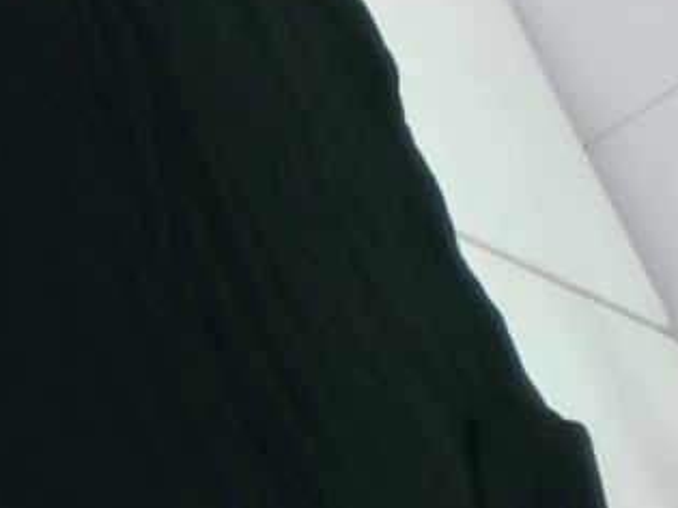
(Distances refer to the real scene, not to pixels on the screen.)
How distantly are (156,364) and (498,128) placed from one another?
51.0cm

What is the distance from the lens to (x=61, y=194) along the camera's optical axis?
0.397 meters

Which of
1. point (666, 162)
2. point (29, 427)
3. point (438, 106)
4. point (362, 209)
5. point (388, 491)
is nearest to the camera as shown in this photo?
point (29, 427)

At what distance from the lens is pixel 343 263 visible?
0.536 meters

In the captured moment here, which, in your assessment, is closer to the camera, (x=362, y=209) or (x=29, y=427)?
(x=29, y=427)

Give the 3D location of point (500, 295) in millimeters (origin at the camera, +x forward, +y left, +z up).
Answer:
(688, -84, -22)

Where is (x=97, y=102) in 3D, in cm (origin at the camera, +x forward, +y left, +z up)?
(44.7, 8.2, 5.2)

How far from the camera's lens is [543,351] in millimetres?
693

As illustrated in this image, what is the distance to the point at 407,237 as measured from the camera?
600 millimetres

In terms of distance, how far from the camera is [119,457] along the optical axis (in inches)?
13.66

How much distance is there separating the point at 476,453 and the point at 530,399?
0.074m

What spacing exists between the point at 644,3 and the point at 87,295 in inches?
29.87

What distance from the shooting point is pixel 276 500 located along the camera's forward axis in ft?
1.303

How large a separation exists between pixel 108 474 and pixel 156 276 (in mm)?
90

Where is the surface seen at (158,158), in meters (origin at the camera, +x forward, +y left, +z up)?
(0.459, 0.063, 0.033)

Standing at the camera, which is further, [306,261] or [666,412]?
[666,412]

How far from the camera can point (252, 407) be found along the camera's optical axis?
16.40 inches

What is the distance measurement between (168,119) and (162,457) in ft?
0.525

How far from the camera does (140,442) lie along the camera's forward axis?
35.9 centimetres

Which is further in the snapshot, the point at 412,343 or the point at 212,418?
the point at 412,343

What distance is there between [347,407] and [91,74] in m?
0.148

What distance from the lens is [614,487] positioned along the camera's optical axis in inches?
26.15

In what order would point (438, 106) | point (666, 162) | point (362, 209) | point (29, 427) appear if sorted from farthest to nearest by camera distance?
1. point (666, 162)
2. point (438, 106)
3. point (362, 209)
4. point (29, 427)
